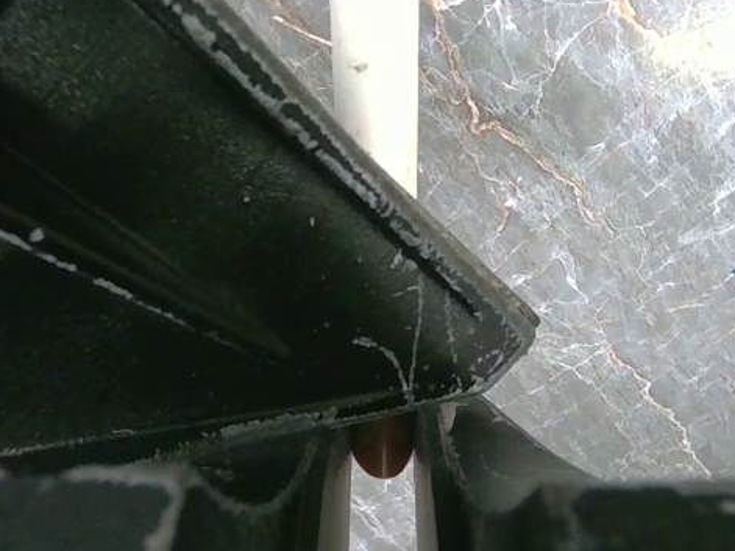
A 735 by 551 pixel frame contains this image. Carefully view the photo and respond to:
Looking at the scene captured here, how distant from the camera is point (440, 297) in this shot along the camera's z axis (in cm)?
8.6

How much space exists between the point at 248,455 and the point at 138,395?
0.052 feet

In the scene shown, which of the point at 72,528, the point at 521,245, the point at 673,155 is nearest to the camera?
the point at 72,528

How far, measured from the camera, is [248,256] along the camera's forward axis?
7.7 centimetres

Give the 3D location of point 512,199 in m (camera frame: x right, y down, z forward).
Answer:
(0.059, -0.031, 0.272)

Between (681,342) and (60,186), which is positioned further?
(681,342)

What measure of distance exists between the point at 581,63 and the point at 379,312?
7.54 inches

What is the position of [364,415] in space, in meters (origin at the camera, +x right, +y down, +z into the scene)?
(0.000, 0.020, 0.096)

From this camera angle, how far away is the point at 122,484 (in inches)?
1.42

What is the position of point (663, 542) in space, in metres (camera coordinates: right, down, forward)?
(0.015, 0.013, 0.033)

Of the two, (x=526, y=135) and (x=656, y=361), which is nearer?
(x=526, y=135)

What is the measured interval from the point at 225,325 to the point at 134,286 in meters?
0.01

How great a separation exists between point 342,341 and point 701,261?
0.23m

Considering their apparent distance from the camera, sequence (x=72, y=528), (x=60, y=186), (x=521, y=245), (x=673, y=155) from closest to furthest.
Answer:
(x=72, y=528)
(x=60, y=186)
(x=673, y=155)
(x=521, y=245)

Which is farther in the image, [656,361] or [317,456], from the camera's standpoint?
[656,361]

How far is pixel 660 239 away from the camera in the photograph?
0.26m

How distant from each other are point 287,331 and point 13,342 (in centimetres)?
3.1

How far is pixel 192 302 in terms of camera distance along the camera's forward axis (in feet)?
0.26

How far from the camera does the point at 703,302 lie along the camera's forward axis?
10.72 inches

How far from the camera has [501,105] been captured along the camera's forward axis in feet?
0.84

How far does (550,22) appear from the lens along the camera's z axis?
0.778 ft

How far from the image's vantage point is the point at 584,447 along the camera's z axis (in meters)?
0.32

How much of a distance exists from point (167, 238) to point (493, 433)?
1.89 inches
